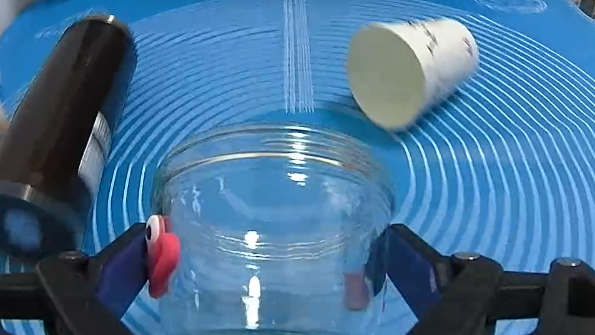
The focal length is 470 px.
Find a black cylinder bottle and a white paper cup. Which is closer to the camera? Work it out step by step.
Black cylinder bottle: pixel (32, 196), depth ≈ 20.0 cm
White paper cup: pixel (403, 69), depth ≈ 27.9 cm
Comparison: 20.0 < 27.9
Closer to the camera: black cylinder bottle
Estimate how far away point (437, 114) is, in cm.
31.7
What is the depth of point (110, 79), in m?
0.302
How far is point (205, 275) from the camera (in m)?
0.118
